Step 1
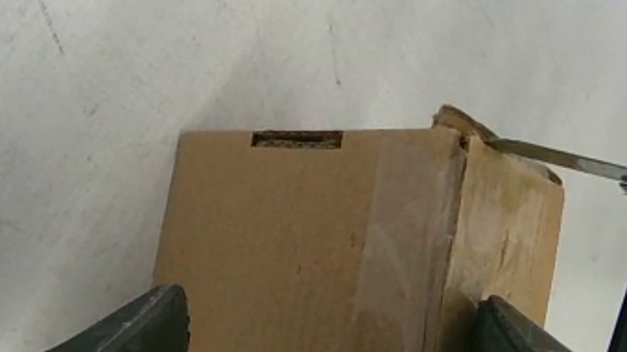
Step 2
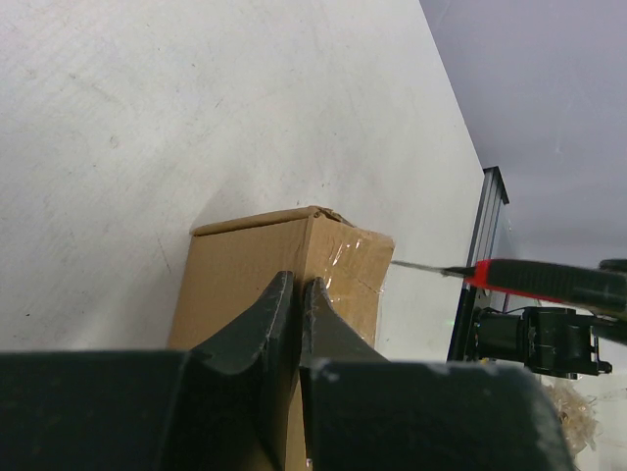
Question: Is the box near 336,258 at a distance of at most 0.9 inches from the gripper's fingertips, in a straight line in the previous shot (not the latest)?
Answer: Yes

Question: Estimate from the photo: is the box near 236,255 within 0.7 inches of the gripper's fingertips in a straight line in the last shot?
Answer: No

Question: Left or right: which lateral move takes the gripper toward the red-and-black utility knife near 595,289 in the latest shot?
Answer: right

